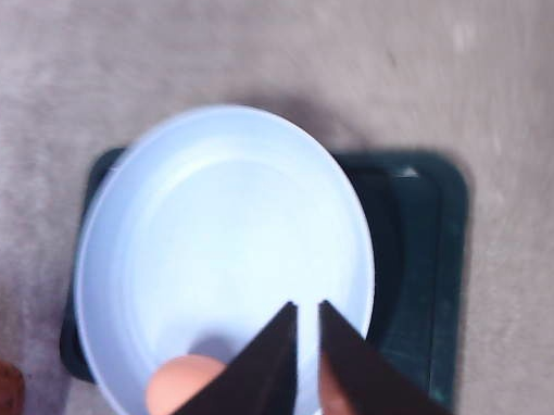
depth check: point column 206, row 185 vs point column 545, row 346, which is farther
point column 206, row 185
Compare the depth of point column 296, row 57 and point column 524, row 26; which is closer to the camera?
point column 524, row 26
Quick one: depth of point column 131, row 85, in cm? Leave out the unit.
37.5
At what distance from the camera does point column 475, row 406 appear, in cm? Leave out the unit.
24.5
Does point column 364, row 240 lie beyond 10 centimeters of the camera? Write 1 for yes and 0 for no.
1
